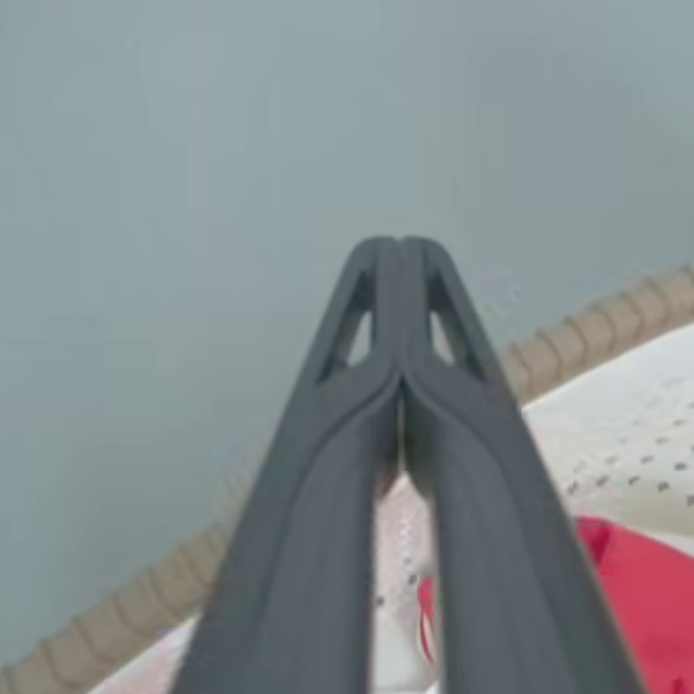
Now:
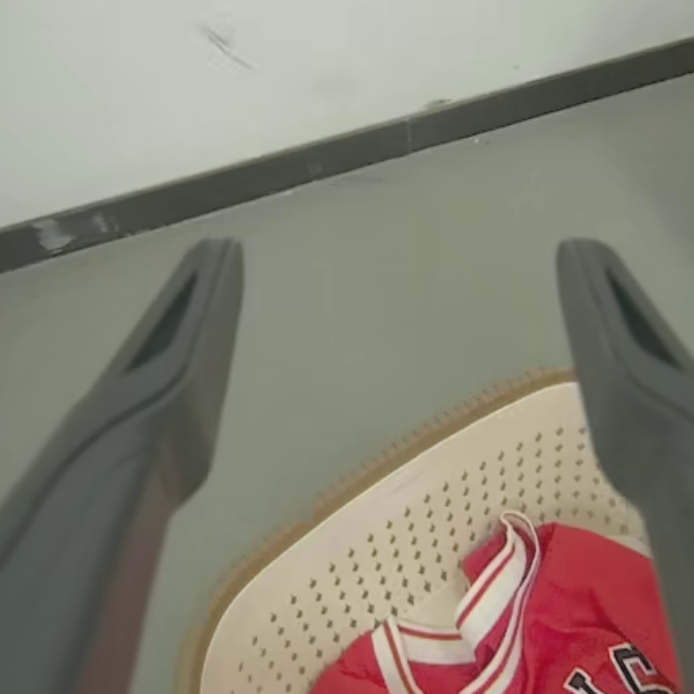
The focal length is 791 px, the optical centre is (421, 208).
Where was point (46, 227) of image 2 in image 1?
out of view
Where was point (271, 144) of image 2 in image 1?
out of view
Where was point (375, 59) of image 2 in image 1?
out of view
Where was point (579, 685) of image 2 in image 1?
out of view
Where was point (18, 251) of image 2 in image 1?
out of view
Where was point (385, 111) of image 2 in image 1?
out of view
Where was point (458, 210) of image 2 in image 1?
out of view
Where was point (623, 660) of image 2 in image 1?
out of view
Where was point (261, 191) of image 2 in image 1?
out of view
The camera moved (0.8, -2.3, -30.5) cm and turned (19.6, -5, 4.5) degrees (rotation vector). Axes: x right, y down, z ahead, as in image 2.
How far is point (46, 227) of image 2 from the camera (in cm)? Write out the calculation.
Match in image 1: out of view, so can't triangulate
Depth ≈ 73.5 cm
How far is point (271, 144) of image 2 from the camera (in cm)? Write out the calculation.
Match in image 1: out of view, so can't triangulate
Depth ≈ 76.7 cm
